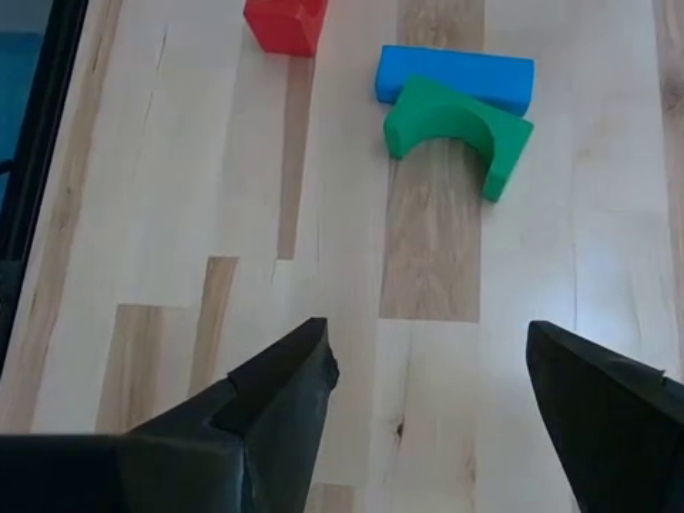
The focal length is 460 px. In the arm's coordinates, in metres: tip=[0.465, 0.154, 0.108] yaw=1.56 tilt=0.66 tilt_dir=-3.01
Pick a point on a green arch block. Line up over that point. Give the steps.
Green arch block: pixel (436, 113)
Spot straight below the gripper: (441, 363)
Gap right in the image: about 0.002 m
Gap up in the image: about 0.110 m
Image right, in the arm's axes = (cos(yaw), sin(yaw)) = (cos(1.56), sin(1.56)) = (0.011, 1.000)
Image up, in the arm's axes = (-sin(yaw), cos(yaw)) = (-1.000, 0.011)
Move = gap right * image right + gap up * image up = 0.002 * (0.011, 1.000) + 0.110 * (-1.000, 0.011) = (-0.110, 0.003) m
Goal = tip + move = (0.465, 0.154) + (-0.110, 0.003) = (0.355, 0.157) m
Length of the move = sqrt((-0.110)^2 + 0.003^2) = 0.110 m
Lined up already (within 0.02 m)? 0.110 >= 0.02, so no
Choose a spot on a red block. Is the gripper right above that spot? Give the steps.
Red block: pixel (294, 33)
Spot straight below the gripper: (441, 363)
Gap right in the image: about -0.070 m
Gap up in the image: about 0.162 m
Image right, in the arm's axes = (cos(yaw), sin(yaw)) = (cos(1.56), sin(1.56)) = (0.011, 1.000)
Image up, in the arm's axes = (-sin(yaw), cos(yaw)) = (-1.000, 0.011)
Move = gap right * image right + gap up * image up = -0.070 * (0.011, 1.000) + 0.162 * (-1.000, 0.011) = (-0.163, -0.068) m
Goal = tip + move = (0.465, 0.154) + (-0.163, -0.068) = (0.302, 0.086) m
Length of the move = sqrt((-0.163)^2 + (-0.068)^2) = 0.177 m
Lined up (within 0.02 m)? 0.177 >= 0.02, so no
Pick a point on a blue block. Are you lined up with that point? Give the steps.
Blue block: pixel (490, 77)
Spot straight below the gripper: (441, 363)
Gap right in the image: about 0.028 m
Gap up in the image: about 0.132 m
Image right, in the arm's axes = (cos(yaw), sin(yaw)) = (cos(1.56), sin(1.56)) = (0.011, 1.000)
Image up, in the arm's axes = (-sin(yaw), cos(yaw)) = (-1.000, 0.011)
Move = gap right * image right + gap up * image up = 0.028 * (0.011, 1.000) + 0.132 * (-1.000, 0.011) = (-0.132, 0.029) m
Goal = tip + move = (0.465, 0.154) + (-0.132, 0.029) = (0.333, 0.183) m
Length of the move = sqrt((-0.132)^2 + 0.029^2) = 0.135 m
Lined up (within 0.02 m)? 0.135 >= 0.02, so no
